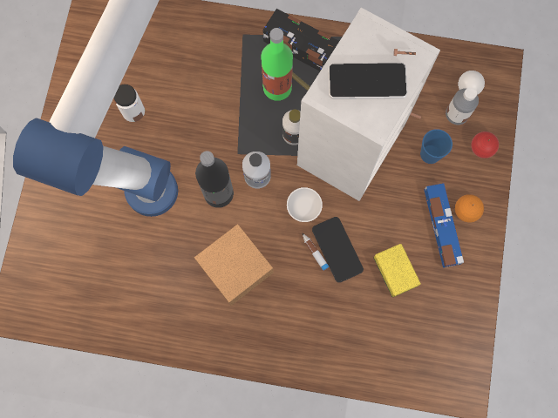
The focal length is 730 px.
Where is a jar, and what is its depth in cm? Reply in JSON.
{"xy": [129, 103], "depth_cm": 179.1}
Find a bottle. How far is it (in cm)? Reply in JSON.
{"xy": [214, 180], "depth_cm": 164.8}
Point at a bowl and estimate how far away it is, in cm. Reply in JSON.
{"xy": [304, 205], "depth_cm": 184.6}
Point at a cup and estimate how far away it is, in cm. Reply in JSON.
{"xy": [435, 145], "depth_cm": 187.7}
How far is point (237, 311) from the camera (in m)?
1.79
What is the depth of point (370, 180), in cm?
185.0
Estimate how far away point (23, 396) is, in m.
2.53
